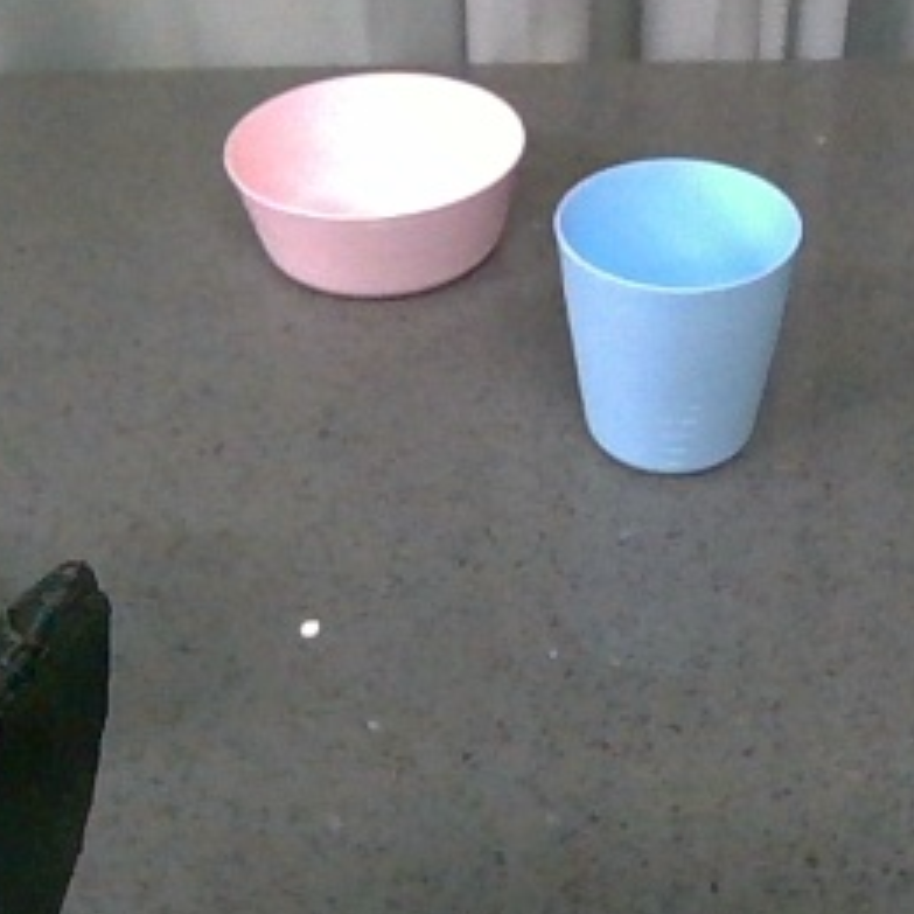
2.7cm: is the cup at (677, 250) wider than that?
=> yes
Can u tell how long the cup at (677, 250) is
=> 10.3cm
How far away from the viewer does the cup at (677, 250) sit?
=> 47.3cm
